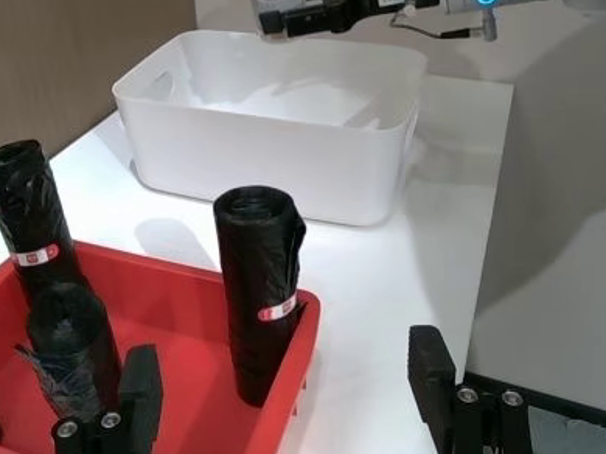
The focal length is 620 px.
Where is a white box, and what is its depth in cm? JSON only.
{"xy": [272, 145], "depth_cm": 56.1}
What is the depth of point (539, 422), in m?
1.204
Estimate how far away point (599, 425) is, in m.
1.161
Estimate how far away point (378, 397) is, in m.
0.431
